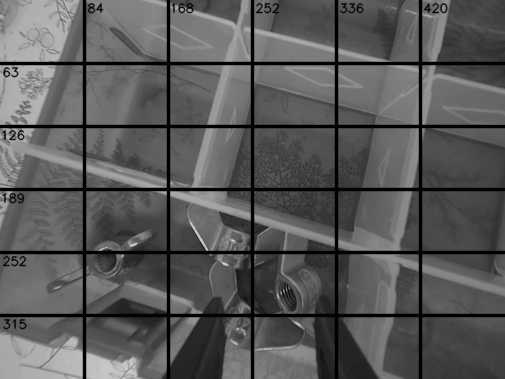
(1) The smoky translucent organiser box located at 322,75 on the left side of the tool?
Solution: No.
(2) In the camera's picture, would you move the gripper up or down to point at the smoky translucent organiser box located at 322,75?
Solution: Shift up.
